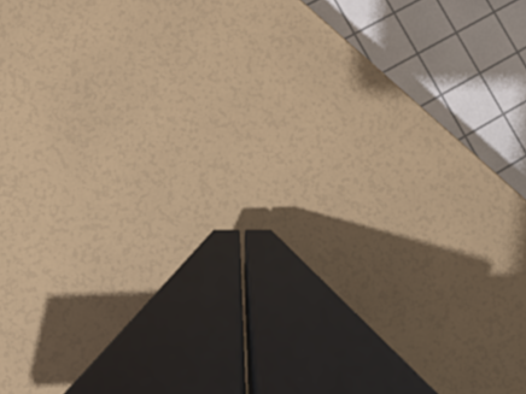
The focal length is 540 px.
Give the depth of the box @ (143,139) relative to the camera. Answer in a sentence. The distance between the lens and the box @ (143,139) is 13 cm.
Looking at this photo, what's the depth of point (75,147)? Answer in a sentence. Point (75,147) has a depth from the camera of 13 cm.
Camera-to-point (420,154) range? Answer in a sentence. From where the picture was taken, point (420,154) is about 14 cm away.
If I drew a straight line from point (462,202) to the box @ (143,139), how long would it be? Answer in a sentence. The Euclidean distance from point (462,202) to the box @ (143,139) measures 8 cm.
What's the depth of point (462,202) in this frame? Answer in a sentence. From the lens, point (462,202) is about 14 cm away.
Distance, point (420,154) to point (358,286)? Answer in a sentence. The straight-line distance between point (420,154) and point (358,286) is 4 cm.
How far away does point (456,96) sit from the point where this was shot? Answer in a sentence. Point (456,96) is at a depth of 18 cm.
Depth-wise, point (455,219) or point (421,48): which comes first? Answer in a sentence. Between point (421,48) and point (455,219), the nearer to the camera turns out to be point (455,219).
